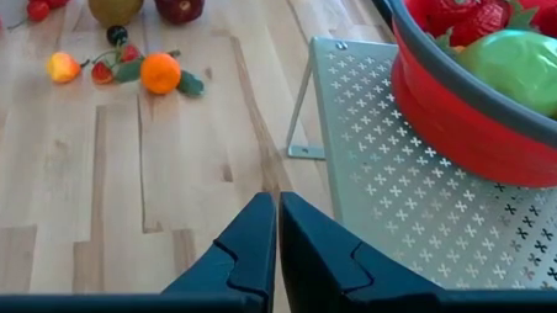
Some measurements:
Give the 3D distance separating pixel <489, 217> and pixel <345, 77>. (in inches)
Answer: approx 5.2 inches
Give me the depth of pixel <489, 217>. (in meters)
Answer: Looks like 0.242 meters.
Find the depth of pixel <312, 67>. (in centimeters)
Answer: Roughly 32.4 centimeters.
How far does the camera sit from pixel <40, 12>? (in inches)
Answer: Roughly 18.3 inches from the viewpoint.
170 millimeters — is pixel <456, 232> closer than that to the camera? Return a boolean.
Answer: false
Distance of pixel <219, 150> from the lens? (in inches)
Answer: Estimated at 16.0 inches.
